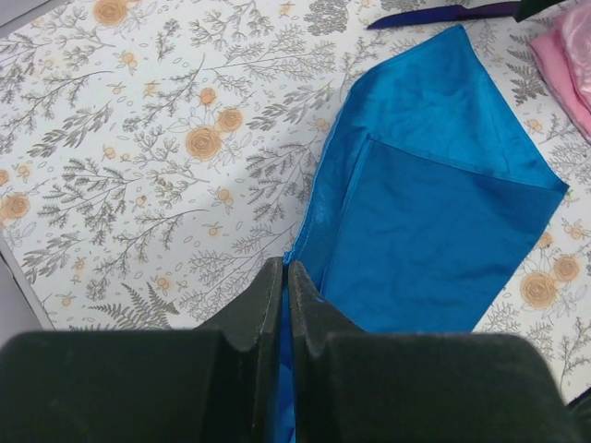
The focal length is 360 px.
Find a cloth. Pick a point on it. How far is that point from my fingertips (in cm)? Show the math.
Where the fingertips would meet: at (284, 268), depth ≈ 14.9 cm
Cloth: at (428, 145), depth ≈ 41.4 cm
Ahead = object depth - fingertip depth = 41.4 - 14.9 = 26.5 cm
Right of the fingertips ≈ 16.2 cm
Down from the fingertips ≈ -10.9 cm
Straight-line distance = √(ahead² + right² + down²) = √(26.5² + 16.2² + (-10.9)²) = 32.9 cm
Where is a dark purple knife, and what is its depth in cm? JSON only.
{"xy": [448, 16], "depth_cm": 43.2}
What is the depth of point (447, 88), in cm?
42.3
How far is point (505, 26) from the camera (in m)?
0.434
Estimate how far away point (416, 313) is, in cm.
39.1
